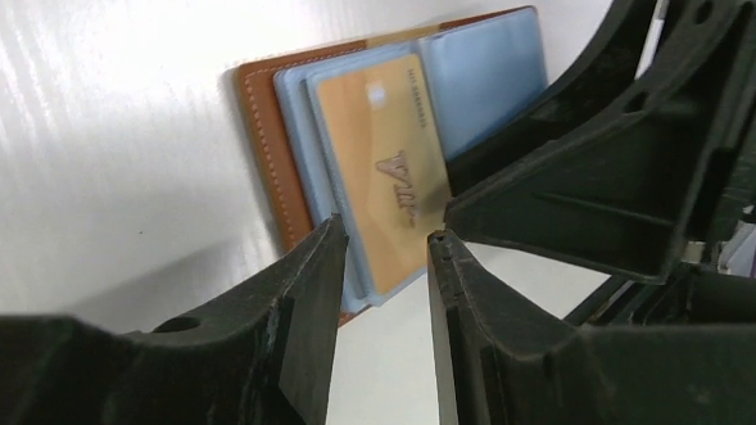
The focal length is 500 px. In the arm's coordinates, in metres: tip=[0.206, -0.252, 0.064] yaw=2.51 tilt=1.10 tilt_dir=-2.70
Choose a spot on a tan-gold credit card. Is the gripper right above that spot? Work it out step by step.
Tan-gold credit card: at (376, 113)
Where the gripper would land: (293, 231)
Error right in the image ≈ 0.027 m
Error up in the image ≈ 0.044 m
Image right, in the arm's axes = (cos(yaw), sin(yaw)) = (cos(2.51), sin(2.51)) = (-0.807, 0.590)
Image up, in the arm's axes = (-sin(yaw), cos(yaw)) = (-0.590, -0.807)
Move = error right × image right + error up × image up = 0.027 × (-0.807, 0.590) + 0.044 × (-0.590, -0.807) = (-0.048, -0.020) m
Goal = tip + move = (0.206, -0.252) + (-0.048, -0.020) = (0.158, -0.272) m
Length of the move = √((-0.048)² + (-0.020)²) = 0.052 m
Lined up (within 0.02 m)? 0.052 ≥ 0.02, so no
